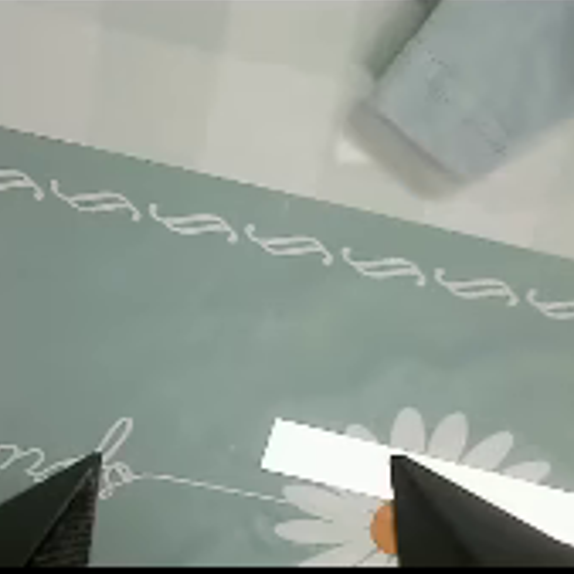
1. Compare the depth of pixel [280, 402] and pixel [368, 76]. Which is farther?
Pixel [280, 402].
2. I want to know how far pixel [164, 344] is from the camera. (in centimeters)
About 30.7 centimetres.
3. Pixel [164, 344] is how far from pixel [368, 76], in centimeters?
About 12.7 centimetres.
4. Please report the distance between the lens and pixel [287, 297]. (in centimeters)
About 30.0 centimetres.
5. how far away is pixel [280, 402] from pixel [290, 300]
(in centimeters)
About 4.6 centimetres.
6. How far is pixel [161, 100] away from pixel [375, 100], in centimeters?
About 7.2 centimetres.
7. Estimate how far from the lens pixel [375, 100] is. (in centimeters)
About 26.9 centimetres.
8. how far away is pixel [161, 100] from the camera in this shot
(in centimeters)
About 26.7 centimetres.
